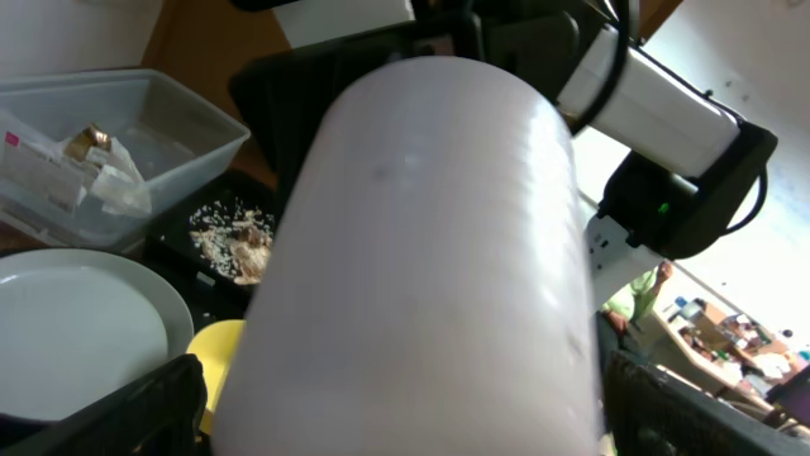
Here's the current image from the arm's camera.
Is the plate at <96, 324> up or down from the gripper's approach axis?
Move down.
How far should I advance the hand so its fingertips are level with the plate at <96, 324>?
Approximately 239 mm.
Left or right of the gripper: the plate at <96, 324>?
Confirmed: left.
